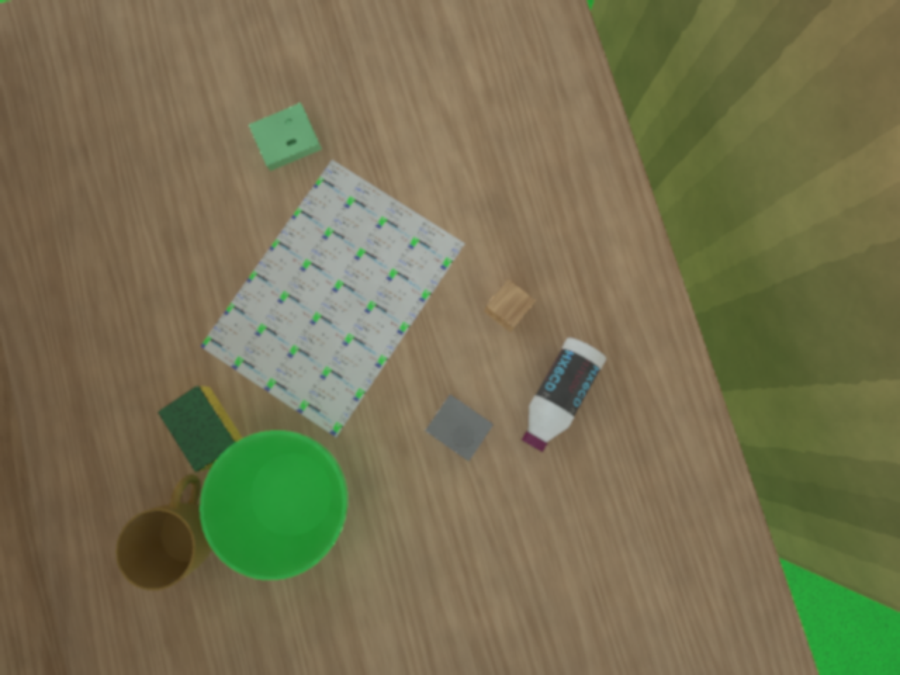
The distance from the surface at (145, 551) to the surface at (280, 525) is 15.2 centimeters.
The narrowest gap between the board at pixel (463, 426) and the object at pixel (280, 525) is 11.1 centimeters.
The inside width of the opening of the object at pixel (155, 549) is 8.1 centimeters.
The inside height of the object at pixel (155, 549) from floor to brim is 8.1 centimeters.
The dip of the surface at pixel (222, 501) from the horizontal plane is 71 degrees.
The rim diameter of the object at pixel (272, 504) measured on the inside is 15.3 centimeters.
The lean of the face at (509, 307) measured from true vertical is 90 degrees.
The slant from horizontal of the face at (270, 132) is 0 degrees.
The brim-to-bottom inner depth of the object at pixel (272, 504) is 7.4 centimeters.
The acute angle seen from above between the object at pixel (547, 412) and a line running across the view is 60 degrees.
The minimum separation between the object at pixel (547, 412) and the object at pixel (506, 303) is 5.9 centimeters.
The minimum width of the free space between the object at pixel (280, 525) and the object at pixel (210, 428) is 1.2 centimeters.
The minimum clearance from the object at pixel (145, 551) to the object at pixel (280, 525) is 0.8 centimeters.
